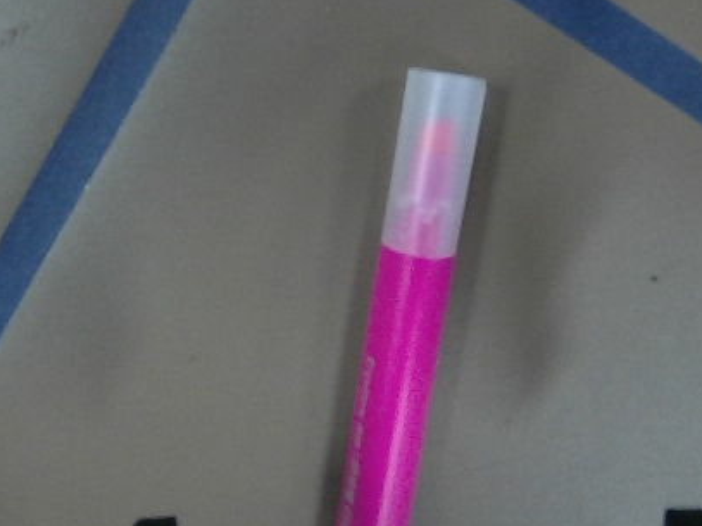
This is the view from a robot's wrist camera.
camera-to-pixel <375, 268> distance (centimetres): 17.1
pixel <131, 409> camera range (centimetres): 18.0
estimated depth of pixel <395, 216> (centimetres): 16.2
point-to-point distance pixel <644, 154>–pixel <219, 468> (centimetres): 11.4
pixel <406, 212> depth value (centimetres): 16.0
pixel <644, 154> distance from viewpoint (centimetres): 16.3
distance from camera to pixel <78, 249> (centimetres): 17.2
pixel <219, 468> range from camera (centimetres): 18.2
